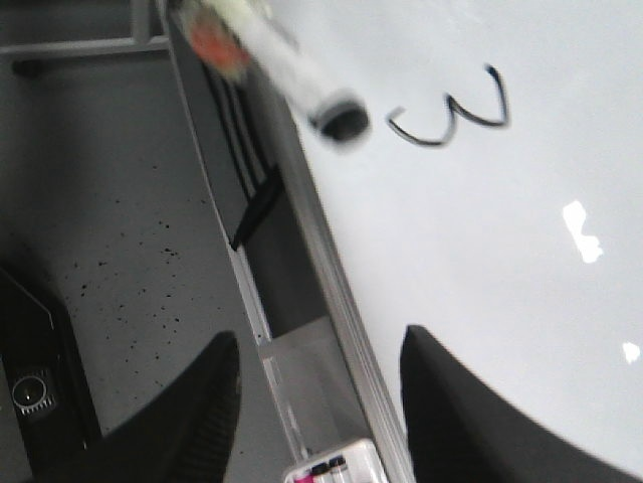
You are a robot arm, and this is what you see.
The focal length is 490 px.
Q: What depth does the camera see the whiteboard located at (494, 238) at?
(A) 449 mm (B) 256 mm (C) 789 mm
A: B
Q: In this picture, the whiteboard located at (494, 238) is left of the gripper or right?
(A) right (B) left
A: A
